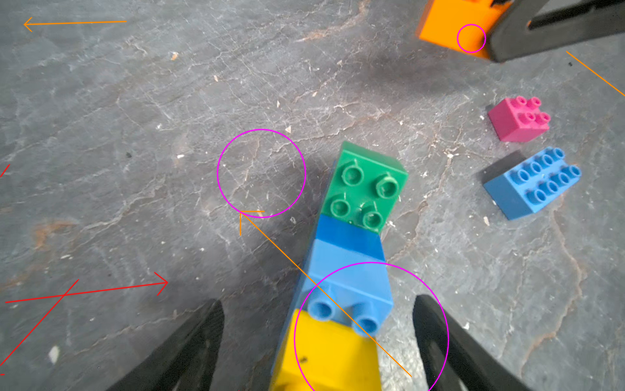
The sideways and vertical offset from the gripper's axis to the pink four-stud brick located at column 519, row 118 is 6.9 inches to the right and 2.2 inches up.
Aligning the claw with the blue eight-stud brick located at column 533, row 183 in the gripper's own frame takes 6.4 inches to the right and 0.8 inches up.
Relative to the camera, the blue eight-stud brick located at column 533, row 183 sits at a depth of 6.4 inches.
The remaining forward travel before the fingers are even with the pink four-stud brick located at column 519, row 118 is 5.1 inches.
